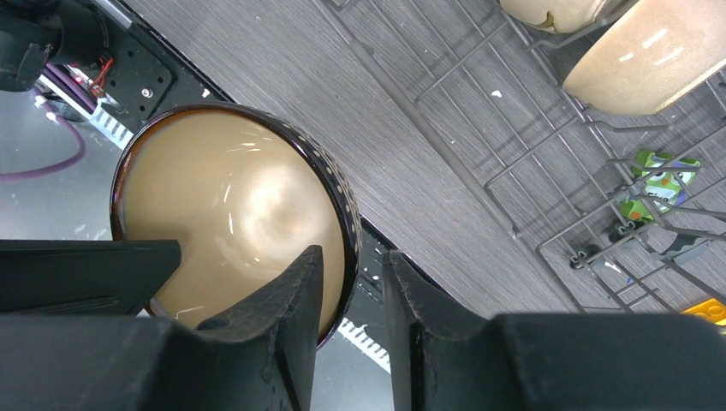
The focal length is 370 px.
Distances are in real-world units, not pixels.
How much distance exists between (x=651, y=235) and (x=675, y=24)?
0.250 metres

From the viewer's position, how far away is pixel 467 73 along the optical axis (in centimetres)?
36.8

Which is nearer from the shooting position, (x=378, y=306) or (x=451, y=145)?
(x=451, y=145)

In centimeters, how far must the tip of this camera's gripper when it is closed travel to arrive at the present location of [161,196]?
9.7

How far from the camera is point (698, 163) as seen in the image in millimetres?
354

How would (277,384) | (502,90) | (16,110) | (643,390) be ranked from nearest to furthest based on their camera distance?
(643,390) → (277,384) → (502,90) → (16,110)

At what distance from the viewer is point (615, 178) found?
1.256 ft

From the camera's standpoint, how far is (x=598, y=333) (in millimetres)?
34

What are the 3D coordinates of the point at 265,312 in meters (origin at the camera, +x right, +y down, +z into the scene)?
(-0.020, 0.022, 0.081)

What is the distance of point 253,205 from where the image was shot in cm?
18.8

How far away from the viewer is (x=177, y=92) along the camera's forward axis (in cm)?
40.8

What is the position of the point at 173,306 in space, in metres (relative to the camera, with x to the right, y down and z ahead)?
(-0.089, 0.047, 0.177)

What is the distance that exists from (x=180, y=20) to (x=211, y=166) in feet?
0.989

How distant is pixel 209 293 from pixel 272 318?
0.124 metres

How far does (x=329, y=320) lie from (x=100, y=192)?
0.445 metres

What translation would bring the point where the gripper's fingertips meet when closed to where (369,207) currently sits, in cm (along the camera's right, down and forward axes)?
(1.5, -2.1, 27.6)

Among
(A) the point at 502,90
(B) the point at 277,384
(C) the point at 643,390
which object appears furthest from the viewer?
(A) the point at 502,90

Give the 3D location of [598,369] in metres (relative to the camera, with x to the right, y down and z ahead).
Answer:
(0.021, 0.014, 0.032)

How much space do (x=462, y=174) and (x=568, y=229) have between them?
0.129 meters

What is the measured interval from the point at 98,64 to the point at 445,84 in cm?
37.0

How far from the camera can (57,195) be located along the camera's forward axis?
18.36 inches

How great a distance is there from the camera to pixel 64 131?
439mm

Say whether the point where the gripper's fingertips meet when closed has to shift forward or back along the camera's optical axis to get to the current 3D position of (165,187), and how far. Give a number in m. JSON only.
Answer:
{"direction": "forward", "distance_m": 0.024}

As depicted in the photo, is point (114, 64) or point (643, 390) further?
point (114, 64)

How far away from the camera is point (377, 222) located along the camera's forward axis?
0.430m

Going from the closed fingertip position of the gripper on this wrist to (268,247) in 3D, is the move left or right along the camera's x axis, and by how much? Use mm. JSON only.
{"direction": "left", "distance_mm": 44}

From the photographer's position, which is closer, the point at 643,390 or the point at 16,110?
the point at 643,390
